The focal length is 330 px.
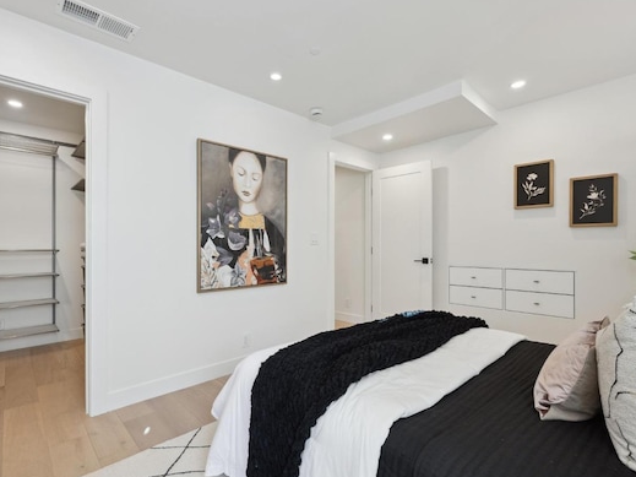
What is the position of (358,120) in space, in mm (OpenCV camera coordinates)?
(426, -1283, 3724)

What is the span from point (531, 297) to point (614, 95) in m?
1.88

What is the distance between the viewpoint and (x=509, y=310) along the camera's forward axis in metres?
3.54

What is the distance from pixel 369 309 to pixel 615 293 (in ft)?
8.14

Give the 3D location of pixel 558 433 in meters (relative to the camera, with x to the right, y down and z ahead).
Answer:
(0.73, 0.60, 1.07)

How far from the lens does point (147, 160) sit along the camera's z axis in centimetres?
249

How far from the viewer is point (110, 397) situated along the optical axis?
2.24 meters

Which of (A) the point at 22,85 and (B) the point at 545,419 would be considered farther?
(A) the point at 22,85

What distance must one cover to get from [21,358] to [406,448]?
396cm

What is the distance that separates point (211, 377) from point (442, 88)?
3260 mm

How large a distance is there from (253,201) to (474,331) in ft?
6.93

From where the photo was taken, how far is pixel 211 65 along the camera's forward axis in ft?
8.59

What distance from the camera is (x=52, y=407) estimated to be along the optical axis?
222 cm

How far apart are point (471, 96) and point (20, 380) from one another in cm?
463

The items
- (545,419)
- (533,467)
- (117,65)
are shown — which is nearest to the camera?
(533,467)

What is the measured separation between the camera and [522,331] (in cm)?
346

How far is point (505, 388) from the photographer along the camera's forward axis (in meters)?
1.41

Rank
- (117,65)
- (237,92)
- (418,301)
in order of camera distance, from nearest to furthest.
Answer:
(117,65)
(237,92)
(418,301)

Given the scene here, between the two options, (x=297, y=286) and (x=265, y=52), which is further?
(x=297, y=286)

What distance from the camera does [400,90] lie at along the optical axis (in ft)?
10.3

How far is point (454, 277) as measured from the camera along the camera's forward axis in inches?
155

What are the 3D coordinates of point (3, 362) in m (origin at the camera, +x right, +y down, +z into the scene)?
(-3.10, 1.22, 3.02)

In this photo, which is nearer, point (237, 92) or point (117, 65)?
point (117, 65)
